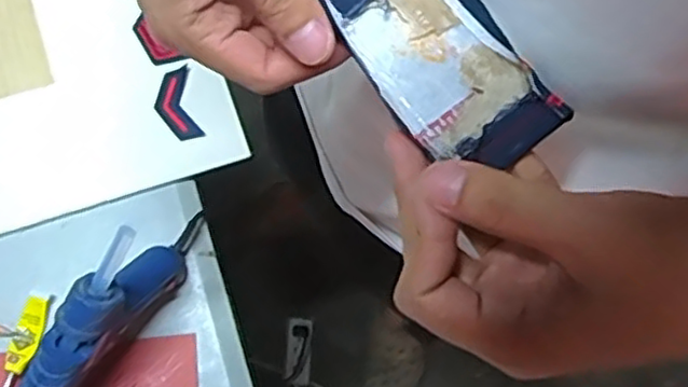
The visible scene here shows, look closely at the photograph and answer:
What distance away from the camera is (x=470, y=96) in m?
0.29

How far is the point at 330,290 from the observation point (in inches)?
51.70

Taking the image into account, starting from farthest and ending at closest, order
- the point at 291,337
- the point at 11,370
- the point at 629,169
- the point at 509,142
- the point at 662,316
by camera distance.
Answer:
1. the point at 291,337
2. the point at 11,370
3. the point at 629,169
4. the point at 509,142
5. the point at 662,316

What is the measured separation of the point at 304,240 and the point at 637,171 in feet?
3.32

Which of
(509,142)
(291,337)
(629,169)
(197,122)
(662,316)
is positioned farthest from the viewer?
(291,337)

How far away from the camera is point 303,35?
276 mm

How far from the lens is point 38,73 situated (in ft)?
2.01

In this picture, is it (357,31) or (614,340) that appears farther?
(357,31)

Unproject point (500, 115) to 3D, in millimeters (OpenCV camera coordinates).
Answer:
(61, -30, 286)

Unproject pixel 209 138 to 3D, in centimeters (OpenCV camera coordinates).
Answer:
(-11.4, -4.7, 61.0)

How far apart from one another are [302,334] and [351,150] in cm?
83.8

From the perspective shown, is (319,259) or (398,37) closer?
(398,37)

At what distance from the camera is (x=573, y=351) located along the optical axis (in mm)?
251

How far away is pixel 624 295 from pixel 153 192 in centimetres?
43.6

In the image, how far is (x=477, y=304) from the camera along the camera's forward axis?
0.850 ft

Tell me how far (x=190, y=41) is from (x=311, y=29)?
0.155 feet

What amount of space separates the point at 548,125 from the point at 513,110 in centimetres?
1.5

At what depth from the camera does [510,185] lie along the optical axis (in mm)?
250

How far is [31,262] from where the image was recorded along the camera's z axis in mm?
572

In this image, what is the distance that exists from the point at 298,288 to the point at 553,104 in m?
1.04

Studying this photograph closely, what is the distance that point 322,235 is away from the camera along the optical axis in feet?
4.35

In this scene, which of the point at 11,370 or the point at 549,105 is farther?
the point at 11,370

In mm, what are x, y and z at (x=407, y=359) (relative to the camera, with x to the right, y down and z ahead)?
(106, 280, 1251)
